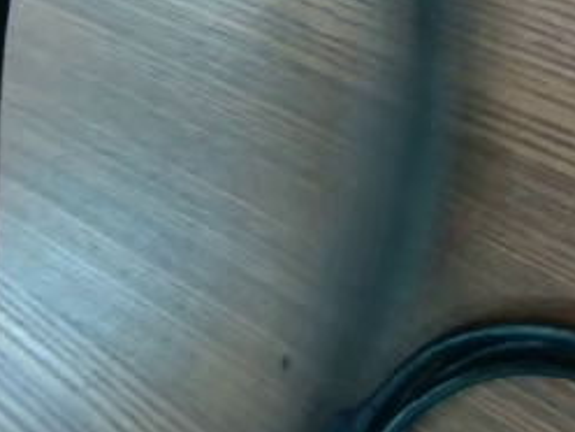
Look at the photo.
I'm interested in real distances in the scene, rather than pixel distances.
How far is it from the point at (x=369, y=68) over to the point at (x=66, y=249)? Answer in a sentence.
The straight-line distance between the point at (x=369, y=68) and the point at (x=66, y=249) is 12.6 centimeters.
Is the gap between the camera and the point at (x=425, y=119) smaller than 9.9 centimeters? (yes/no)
no
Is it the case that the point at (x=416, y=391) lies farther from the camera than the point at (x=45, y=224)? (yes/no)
no
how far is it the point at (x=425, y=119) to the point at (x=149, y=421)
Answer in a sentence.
The distance from the point at (x=425, y=119) to the point at (x=149, y=421) is 13.9 centimeters.
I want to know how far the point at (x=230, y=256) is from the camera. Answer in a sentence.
Looking through the camera, the point at (x=230, y=256) is about 23.4 centimeters away.
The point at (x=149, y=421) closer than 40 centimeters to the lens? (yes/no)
yes
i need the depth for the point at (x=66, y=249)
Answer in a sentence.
From the lens, the point at (x=66, y=249) is about 26.2 centimeters away.
